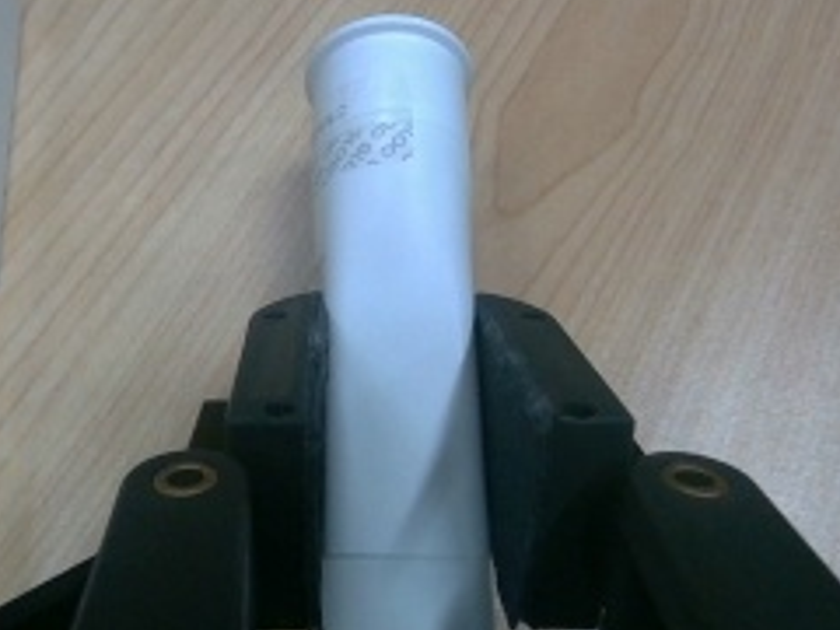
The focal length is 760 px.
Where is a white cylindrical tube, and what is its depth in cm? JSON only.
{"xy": [404, 568], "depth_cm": 8.5}
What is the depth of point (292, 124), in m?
0.147
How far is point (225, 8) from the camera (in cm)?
16.2
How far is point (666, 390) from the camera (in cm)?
11.8
